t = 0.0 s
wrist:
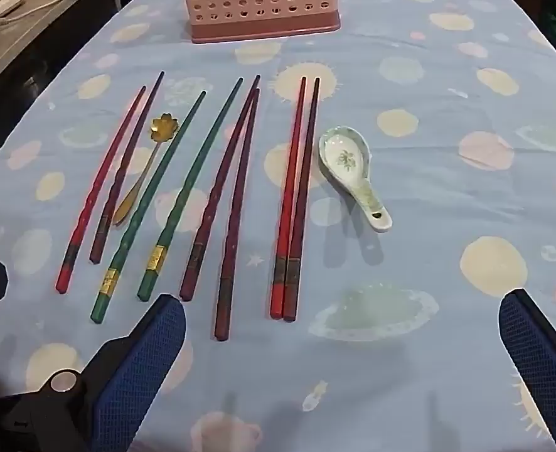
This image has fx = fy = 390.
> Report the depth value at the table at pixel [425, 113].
312 mm.
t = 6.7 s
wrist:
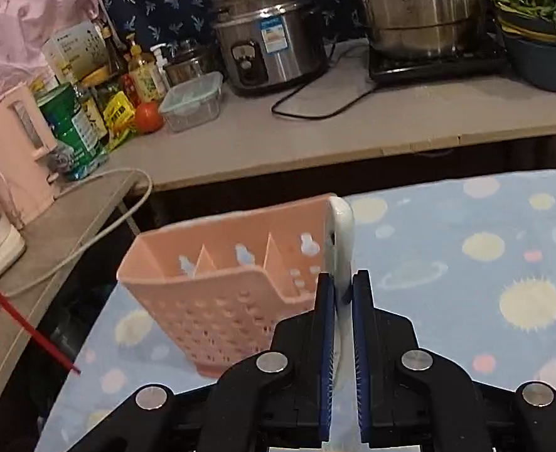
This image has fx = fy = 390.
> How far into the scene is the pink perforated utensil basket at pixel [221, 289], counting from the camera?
277 mm.
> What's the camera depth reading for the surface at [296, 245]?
323 mm.
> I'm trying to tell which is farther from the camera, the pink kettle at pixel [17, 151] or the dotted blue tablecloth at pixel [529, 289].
The pink kettle.
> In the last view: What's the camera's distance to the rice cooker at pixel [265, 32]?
753 mm.
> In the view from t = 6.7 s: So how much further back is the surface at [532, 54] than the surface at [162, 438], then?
440 mm.
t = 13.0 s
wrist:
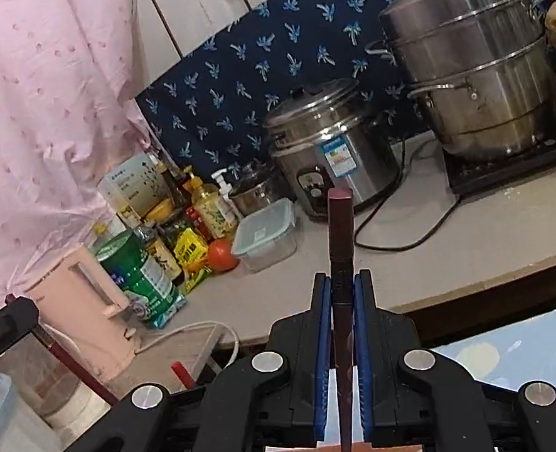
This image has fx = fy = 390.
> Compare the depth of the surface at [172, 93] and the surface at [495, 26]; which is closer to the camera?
The surface at [495, 26].
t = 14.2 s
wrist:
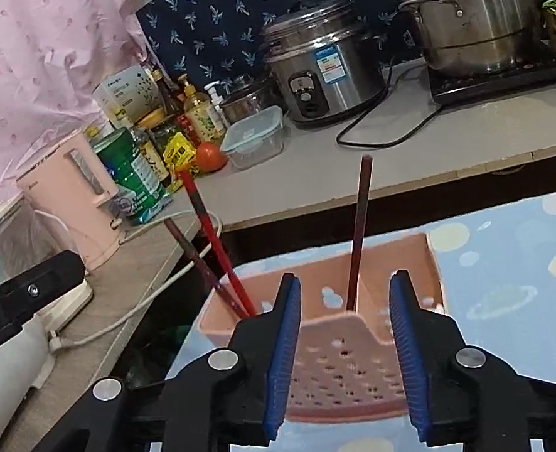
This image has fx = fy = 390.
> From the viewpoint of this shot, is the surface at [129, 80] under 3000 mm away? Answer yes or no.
Yes.
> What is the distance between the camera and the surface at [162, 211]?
890 mm.
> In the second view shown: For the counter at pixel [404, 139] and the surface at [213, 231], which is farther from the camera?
The counter at pixel [404, 139].
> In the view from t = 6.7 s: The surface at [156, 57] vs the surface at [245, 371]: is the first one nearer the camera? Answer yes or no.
No.
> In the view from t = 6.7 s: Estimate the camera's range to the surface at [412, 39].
630 mm.
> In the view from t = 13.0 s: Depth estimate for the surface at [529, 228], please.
476 mm.
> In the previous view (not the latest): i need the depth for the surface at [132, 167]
1149 mm.
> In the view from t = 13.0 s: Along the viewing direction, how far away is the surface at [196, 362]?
609 mm.
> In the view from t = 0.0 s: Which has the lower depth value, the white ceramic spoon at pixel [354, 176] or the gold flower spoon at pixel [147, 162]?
The white ceramic spoon.
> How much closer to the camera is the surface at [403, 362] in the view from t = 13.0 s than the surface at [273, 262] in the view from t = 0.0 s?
175 mm.
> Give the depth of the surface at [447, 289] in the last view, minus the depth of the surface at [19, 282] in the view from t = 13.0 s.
-342 mm.
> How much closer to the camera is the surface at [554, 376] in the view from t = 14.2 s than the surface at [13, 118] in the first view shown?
346 mm.
